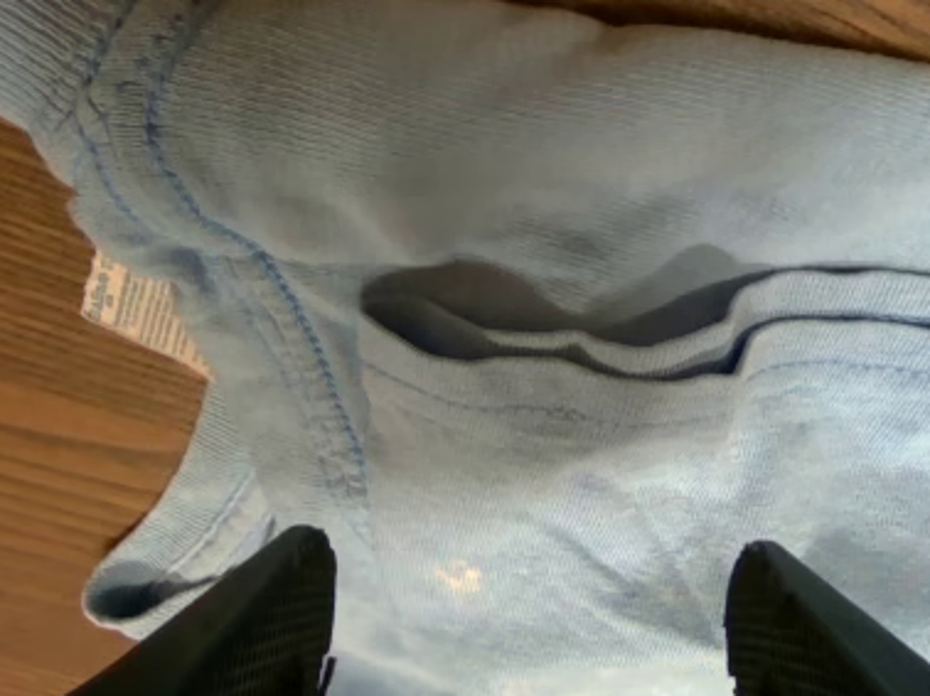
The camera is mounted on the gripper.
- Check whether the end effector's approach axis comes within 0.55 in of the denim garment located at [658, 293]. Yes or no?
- no
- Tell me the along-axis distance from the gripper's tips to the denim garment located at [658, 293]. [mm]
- 42 mm
